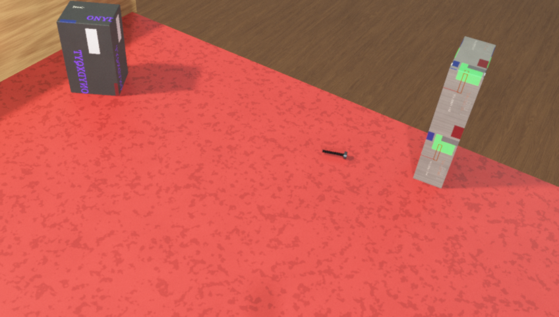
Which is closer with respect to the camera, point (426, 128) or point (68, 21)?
point (68, 21)

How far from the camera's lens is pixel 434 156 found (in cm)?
75.6

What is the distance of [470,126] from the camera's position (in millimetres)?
2411

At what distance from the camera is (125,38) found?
100.9 centimetres

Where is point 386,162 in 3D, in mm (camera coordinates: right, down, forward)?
(156, 6, 815)

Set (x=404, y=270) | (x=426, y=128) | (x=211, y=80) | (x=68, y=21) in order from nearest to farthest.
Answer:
(x=404, y=270) < (x=68, y=21) < (x=211, y=80) < (x=426, y=128)

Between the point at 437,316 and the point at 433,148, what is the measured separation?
0.23 metres

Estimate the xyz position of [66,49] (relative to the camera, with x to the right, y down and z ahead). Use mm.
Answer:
(-314, -160, 826)

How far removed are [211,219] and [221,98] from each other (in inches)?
10.11

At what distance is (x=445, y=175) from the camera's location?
2.513 ft

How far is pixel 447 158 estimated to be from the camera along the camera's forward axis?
74.8cm

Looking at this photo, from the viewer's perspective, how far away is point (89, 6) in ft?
2.74

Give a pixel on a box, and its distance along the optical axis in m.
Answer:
(453, 109), 0.701 m

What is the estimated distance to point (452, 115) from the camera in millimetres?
707

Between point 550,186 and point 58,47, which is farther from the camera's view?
point 58,47

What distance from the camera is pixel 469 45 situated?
713 millimetres

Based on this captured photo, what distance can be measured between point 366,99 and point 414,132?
5.415ft

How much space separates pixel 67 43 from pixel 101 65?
0.06 meters
